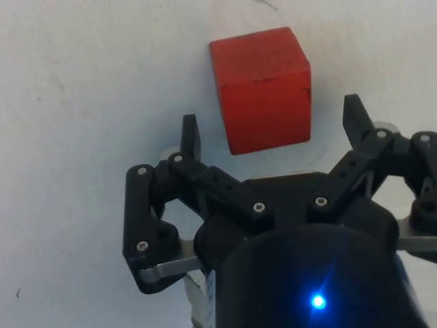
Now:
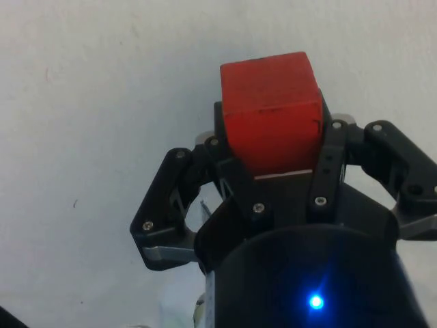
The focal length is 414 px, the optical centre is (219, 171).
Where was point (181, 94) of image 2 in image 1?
[139, 155]
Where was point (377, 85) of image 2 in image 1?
[403, 114]
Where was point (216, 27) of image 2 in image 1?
[178, 65]
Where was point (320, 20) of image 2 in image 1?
[325, 40]
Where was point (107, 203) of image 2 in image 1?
[60, 288]
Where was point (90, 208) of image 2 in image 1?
[39, 295]
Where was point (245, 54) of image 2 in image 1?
hidden
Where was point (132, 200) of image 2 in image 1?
[92, 280]
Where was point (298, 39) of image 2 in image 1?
hidden
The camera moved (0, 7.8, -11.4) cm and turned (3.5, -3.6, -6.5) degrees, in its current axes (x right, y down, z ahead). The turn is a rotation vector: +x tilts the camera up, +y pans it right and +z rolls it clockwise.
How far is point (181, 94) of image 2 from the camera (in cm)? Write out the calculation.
Same point in image 1: (139, 155)
Lens distortion: small
With the camera's turn undone = (139, 155) rotated by (-3.5, 3.6, 6.5) degrees = (167, 173)
Parallax in y = 173 - 94 = 79 px
Pixels from centre = 173 - 171 = 2 px
Depth = (focal length * move down - pixels from centre * move ahead) / parallax = (414 * 7.8 - 2 * (-11.4)) / 79 = (3229.2 - (-22.8)) / 79 = 3252 / 79 = 41.2 cm
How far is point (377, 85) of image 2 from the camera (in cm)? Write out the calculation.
Same point in image 1: (403, 114)
Lens distortion: small
With the camera's turn undone = (403, 114) rotated by (-3.5, 3.6, 6.5) degrees = (438, 161)
Parallax in y = 161 - 85 = 76 px
Pixels from centre = 161 - 171 = -10 px
Depth = (focal length * move down - pixels from centre * move ahead) / parallax = (414 * 7.8 - (-10) * (-11.4)) / 76 = (3229.2 - 114) / 76 = 3115.2 / 76 = 41.0 cm
